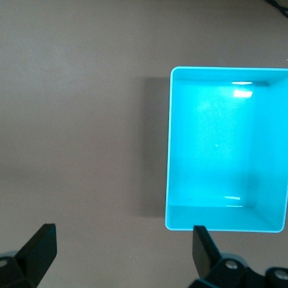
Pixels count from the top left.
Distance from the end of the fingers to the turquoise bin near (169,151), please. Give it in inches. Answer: 12
